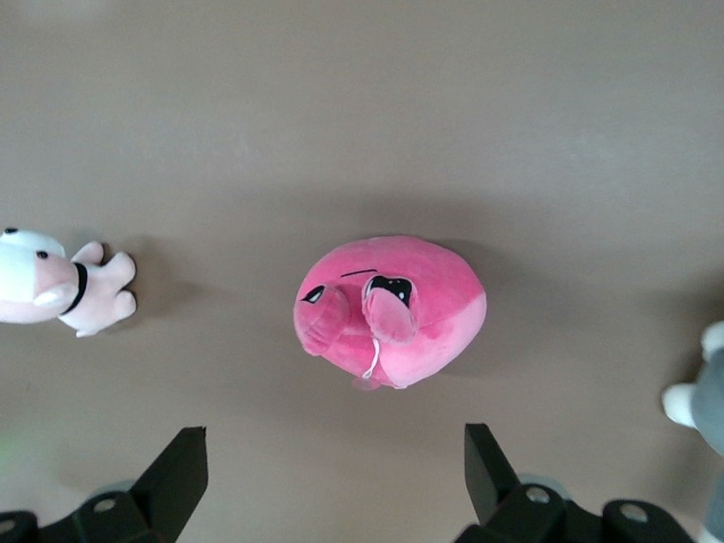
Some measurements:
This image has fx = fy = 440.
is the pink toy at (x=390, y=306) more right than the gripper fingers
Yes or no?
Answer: yes
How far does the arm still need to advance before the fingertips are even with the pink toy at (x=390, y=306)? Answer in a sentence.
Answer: Along the tool axis, the pink toy at (x=390, y=306) sits beyond the tool tip by 15.4 cm.
